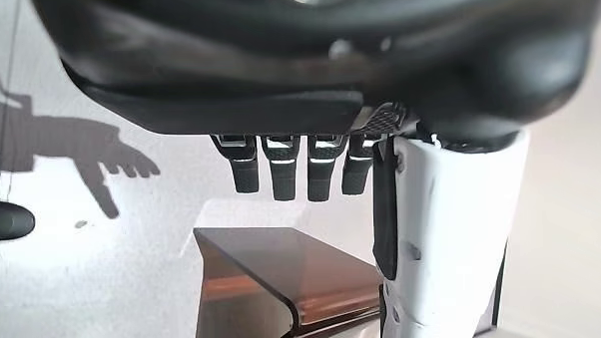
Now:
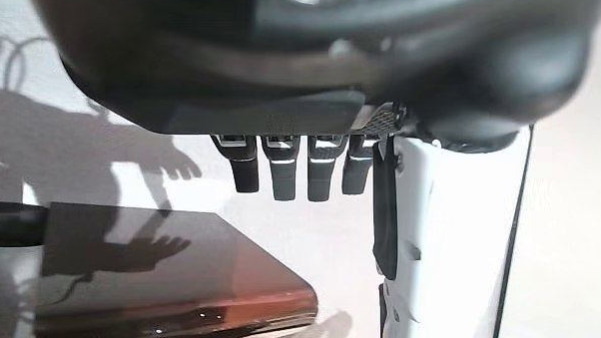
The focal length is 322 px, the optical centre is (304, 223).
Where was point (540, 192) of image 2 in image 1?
[531, 194]
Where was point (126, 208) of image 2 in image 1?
[241, 229]
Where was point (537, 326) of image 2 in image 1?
[532, 309]
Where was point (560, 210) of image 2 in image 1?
[549, 209]
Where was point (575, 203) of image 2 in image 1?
[561, 203]
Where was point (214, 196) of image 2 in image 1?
[293, 215]
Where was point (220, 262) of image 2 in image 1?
[337, 268]
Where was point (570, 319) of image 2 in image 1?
[560, 302]
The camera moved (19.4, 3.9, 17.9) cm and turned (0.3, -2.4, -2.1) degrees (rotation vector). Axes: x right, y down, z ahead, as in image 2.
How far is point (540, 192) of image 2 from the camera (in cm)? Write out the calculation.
In image 1: (531, 194)
Lens distortion: small
With the camera's turn undone = (531, 194) rotated by (-0.3, 2.4, 2.1) degrees = (553, 204)
Shift in x = 553 - 540 = 13 px
Pixels from centre = 553 - 304 = 249 px
Depth = (focal length * move right - pixels from centre * move ahead) / shift = (322 * 19.4 - 249 * 17.9) / 13 = (6246.8 - 4457.1) / 13 = 1789.7 / 13 = 137.7 cm
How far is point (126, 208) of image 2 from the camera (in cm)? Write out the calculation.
In image 1: (241, 229)
Lens distortion: small
With the camera's turn undone = (241, 229) rotated by (-0.3, 2.4, 2.1) degrees = (255, 229)
Shift in x = 255 - 126 = 129 px
Pixels from centre = 255 - 304 = -49 px
Depth = (focal length * move right - pixels from centre * move ahead) / shift = (322 * 19.4 - (-49) * 17.9) / 129 = (6246.8 - (-877.1)) / 129 = 7123.9 / 129 = 55.2 cm
